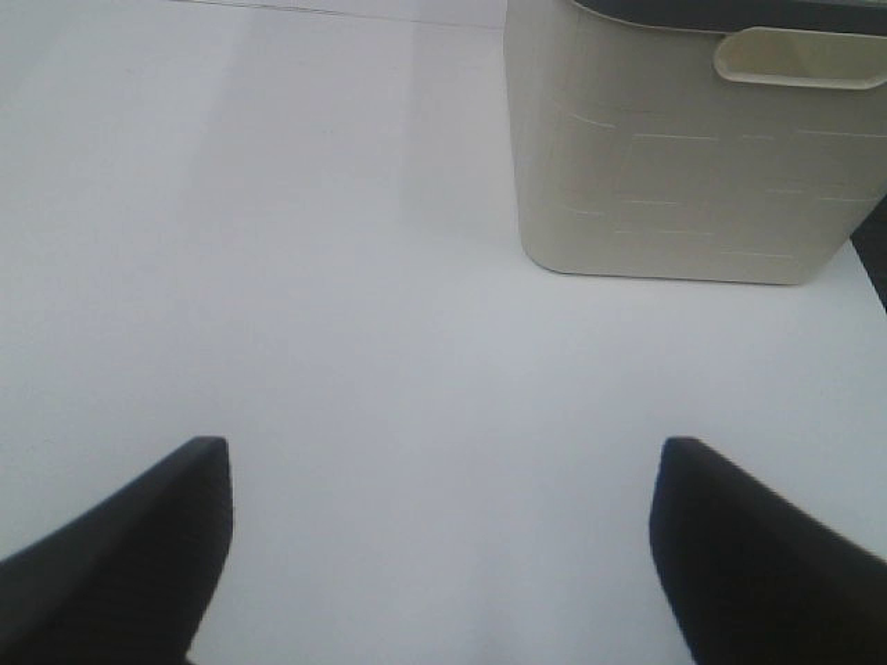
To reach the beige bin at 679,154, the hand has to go right.
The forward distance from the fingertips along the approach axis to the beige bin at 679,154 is 30.1 cm.
